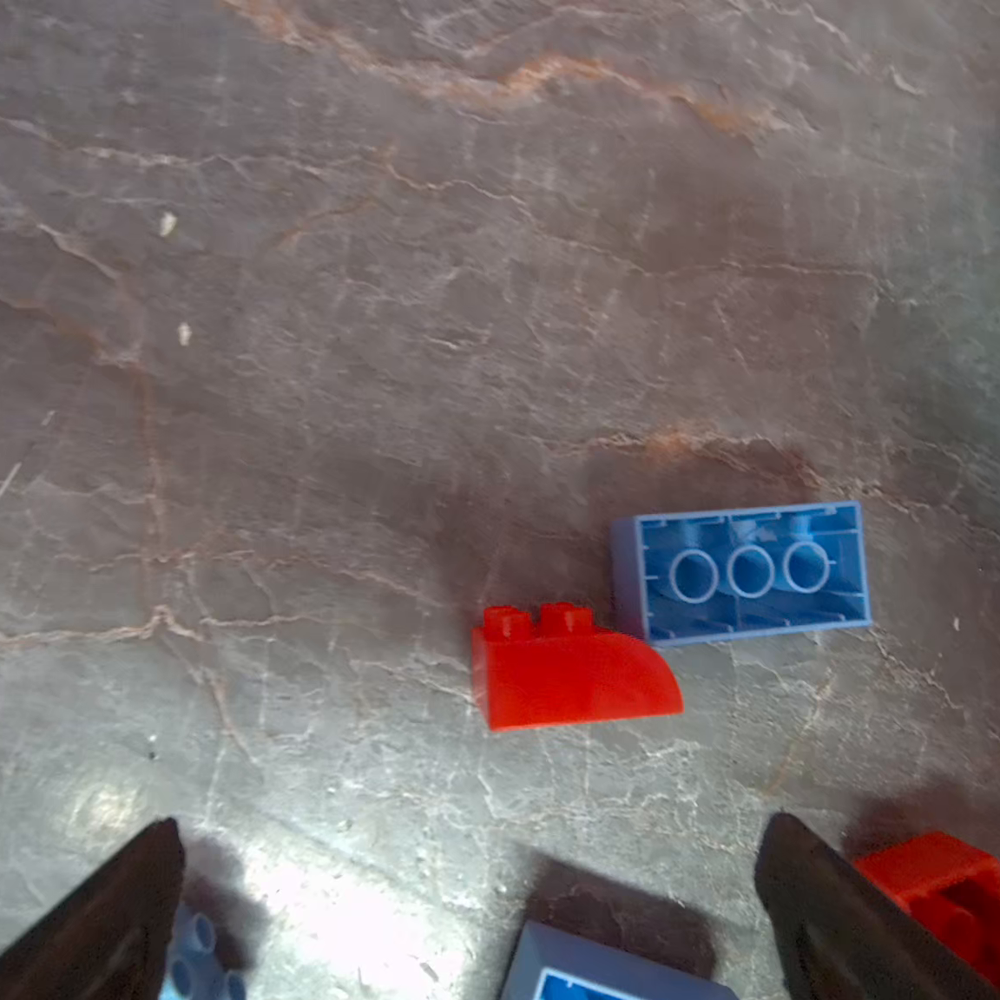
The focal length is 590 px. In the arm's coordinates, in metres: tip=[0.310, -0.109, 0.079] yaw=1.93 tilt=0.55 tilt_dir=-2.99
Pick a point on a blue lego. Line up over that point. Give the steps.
Blue lego: at (716, 573)
Going straight down, the gripper lands at: (433, 730)
Gap right in the image: about 0.072 m
Gap up in the image: about 0.041 m
Image right, in the arm's axes = (cos(yaw), sin(yaw)) = (cos(1.93), sin(1.93)) = (-0.352, 0.936)
Image up, in the arm's axes = (-sin(yaw), cos(yaw)) = (-0.936, -0.352)
Move = gap right * image right + gap up * image up = 0.072 * (-0.352, 0.936) + 0.041 * (-0.936, -0.352) = (-0.064, 0.053) m
Target = tip + move = (0.310, -0.109) + (-0.064, 0.053) = (0.246, -0.056) m
Length of the move = sqrt((-0.064)^2 + 0.053^2) = 0.083 m
Lined up before moving (within 0.02 m)? 0.083 >= 0.02, so no
